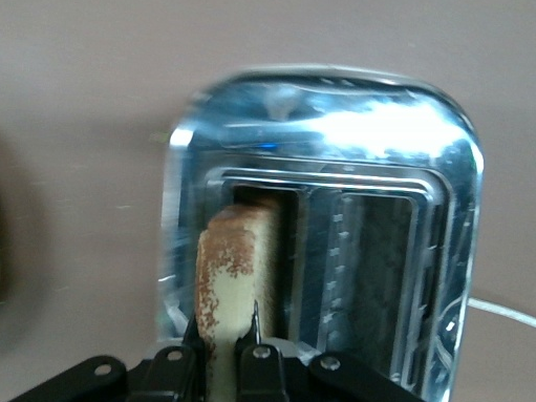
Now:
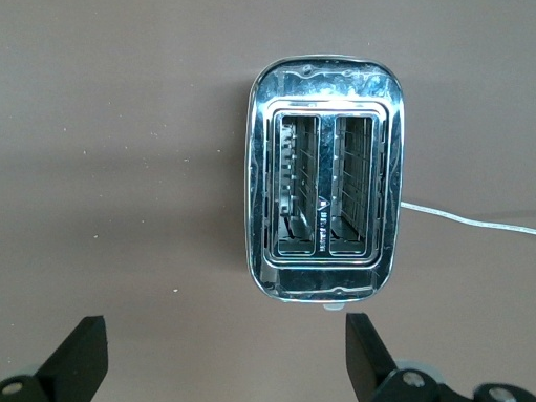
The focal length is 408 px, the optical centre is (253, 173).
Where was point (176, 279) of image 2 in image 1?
hidden
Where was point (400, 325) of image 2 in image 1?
out of view
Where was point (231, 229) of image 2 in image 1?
hidden
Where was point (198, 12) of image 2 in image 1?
out of view
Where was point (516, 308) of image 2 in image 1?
out of view
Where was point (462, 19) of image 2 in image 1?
out of view
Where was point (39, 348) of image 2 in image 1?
out of view
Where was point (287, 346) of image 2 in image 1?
out of view
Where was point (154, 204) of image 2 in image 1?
[77, 265]
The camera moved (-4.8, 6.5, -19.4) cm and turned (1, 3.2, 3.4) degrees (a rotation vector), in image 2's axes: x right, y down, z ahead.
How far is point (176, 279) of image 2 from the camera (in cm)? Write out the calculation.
In image 1: hidden, so can't triangulate
Depth by eye ~ 59.8 cm
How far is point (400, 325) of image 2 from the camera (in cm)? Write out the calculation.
In image 1: out of view, so can't triangulate
Depth by eye ~ 60.9 cm
